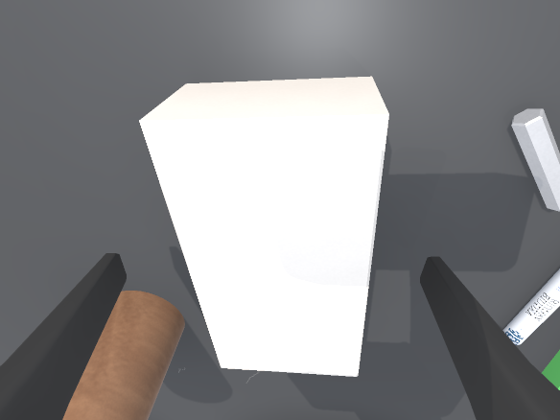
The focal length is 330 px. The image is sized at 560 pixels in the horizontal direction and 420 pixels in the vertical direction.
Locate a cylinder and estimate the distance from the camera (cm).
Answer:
(126, 366), 13.5 cm

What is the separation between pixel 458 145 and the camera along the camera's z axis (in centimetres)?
9.9

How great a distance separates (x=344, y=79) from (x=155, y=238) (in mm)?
98

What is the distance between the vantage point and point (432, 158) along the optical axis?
0.103 m

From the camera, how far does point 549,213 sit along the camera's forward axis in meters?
0.110

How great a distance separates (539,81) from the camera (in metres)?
0.086

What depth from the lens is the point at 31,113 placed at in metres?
0.110

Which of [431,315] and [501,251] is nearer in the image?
[501,251]

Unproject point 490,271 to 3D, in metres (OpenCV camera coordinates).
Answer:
(0.084, 0.024, 0.128)

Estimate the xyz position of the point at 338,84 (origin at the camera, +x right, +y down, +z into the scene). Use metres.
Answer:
(0.016, -0.033, 0.085)

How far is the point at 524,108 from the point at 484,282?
0.073 m

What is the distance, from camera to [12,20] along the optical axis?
0.093 meters

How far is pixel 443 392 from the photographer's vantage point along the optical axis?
0.185 m

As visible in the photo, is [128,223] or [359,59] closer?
[359,59]

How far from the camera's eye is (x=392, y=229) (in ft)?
0.399

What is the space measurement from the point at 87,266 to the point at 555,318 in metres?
0.210

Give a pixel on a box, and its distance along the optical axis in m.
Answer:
(275, 213), 0.083 m
